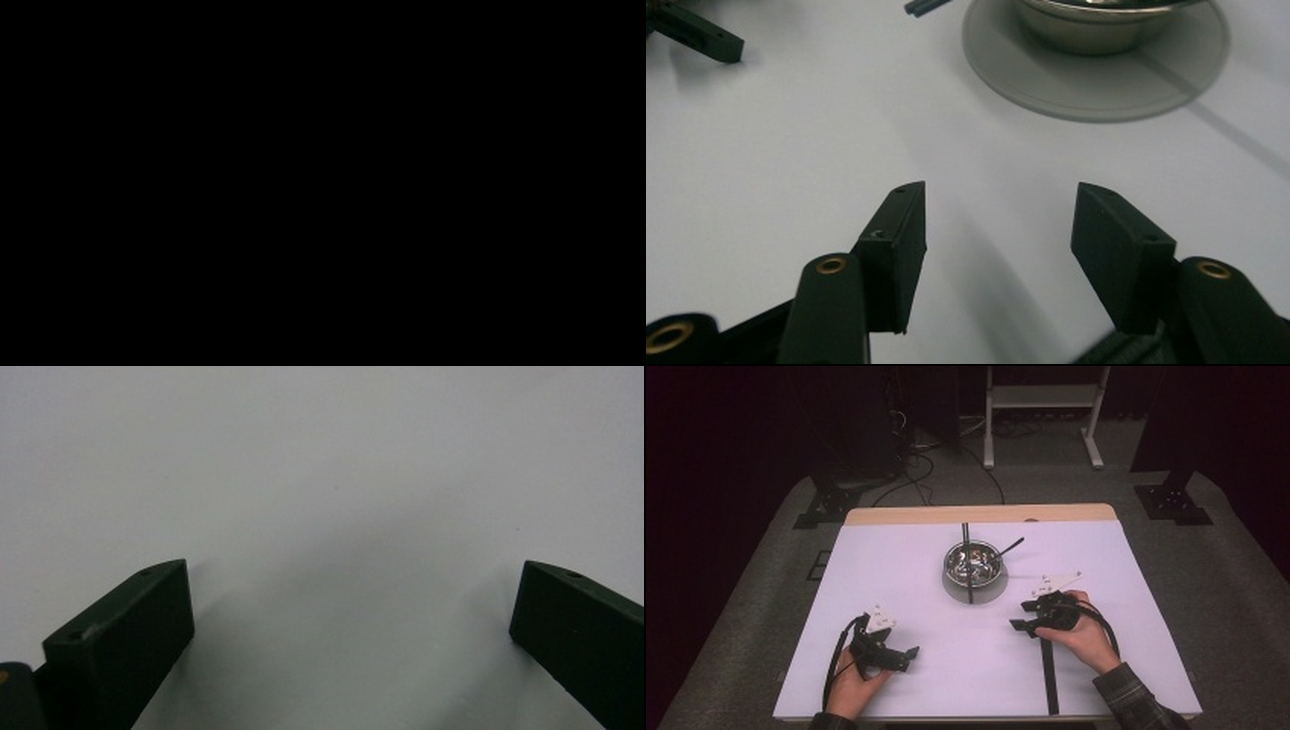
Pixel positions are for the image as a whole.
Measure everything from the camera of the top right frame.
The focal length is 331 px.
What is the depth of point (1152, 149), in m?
0.16
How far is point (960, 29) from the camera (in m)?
0.22
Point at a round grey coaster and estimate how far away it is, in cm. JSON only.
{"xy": [1102, 83], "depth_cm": 18.0}
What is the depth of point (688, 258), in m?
0.15
